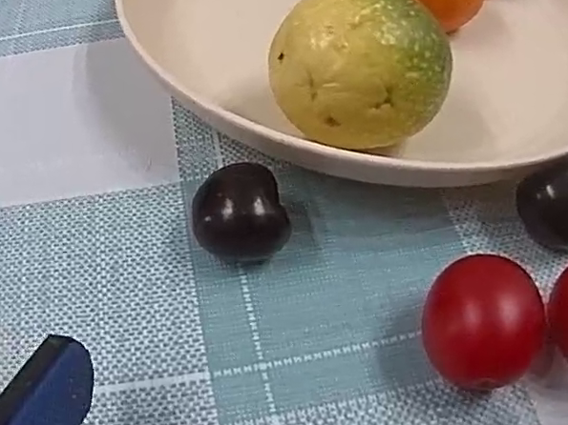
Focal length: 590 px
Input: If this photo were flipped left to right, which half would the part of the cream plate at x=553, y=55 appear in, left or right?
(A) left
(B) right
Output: (A) left
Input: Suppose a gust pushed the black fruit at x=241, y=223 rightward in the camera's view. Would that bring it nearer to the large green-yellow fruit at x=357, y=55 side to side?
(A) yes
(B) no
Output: (A) yes
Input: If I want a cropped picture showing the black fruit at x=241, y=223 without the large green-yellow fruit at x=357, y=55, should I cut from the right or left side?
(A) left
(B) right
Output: (B) right
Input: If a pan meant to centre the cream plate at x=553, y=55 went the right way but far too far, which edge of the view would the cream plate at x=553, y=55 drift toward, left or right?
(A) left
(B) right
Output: (A) left
